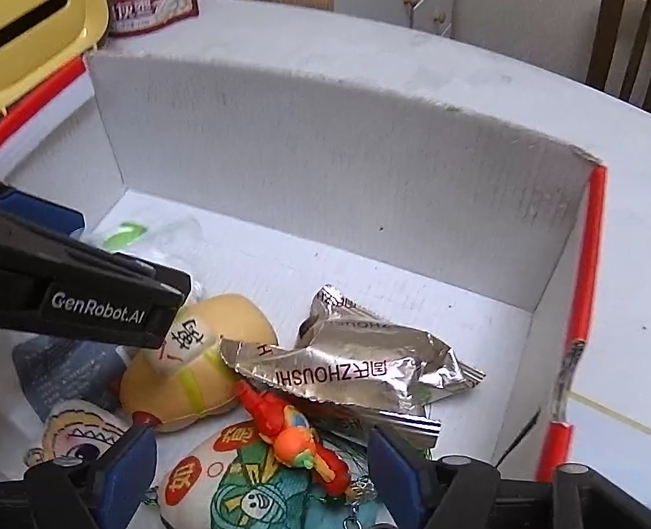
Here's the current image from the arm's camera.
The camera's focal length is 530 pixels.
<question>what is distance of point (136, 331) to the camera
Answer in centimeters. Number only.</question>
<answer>14.1</answer>
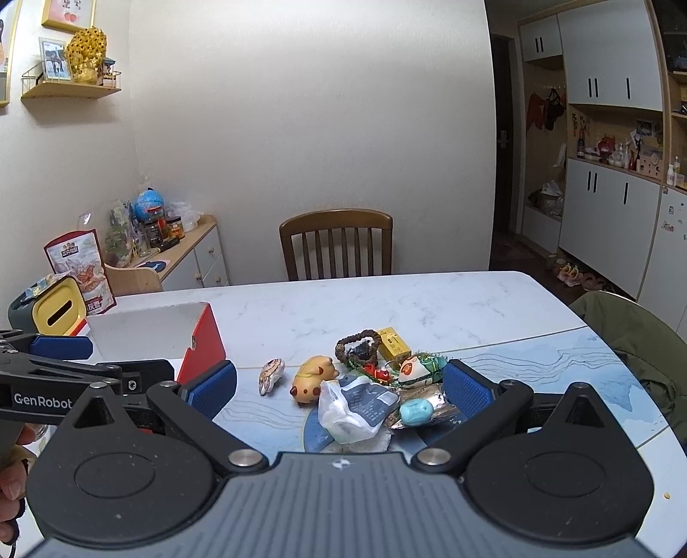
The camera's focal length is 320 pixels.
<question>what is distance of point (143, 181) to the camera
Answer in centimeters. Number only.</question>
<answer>118.9</answer>
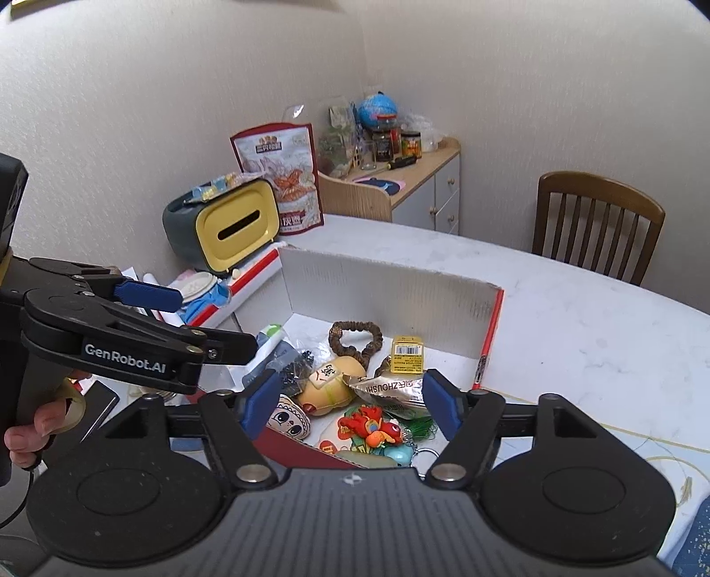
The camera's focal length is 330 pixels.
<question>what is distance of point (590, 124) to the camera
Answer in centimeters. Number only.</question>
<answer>74.3</answer>
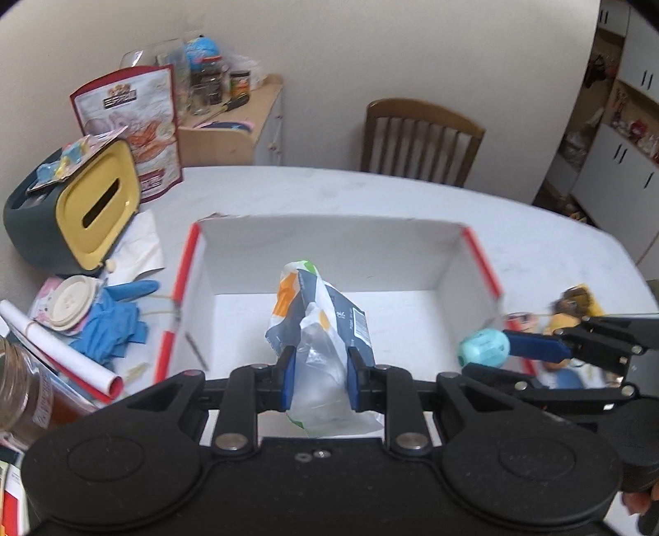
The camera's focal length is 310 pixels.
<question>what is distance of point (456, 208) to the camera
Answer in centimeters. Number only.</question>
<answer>51.0</answer>
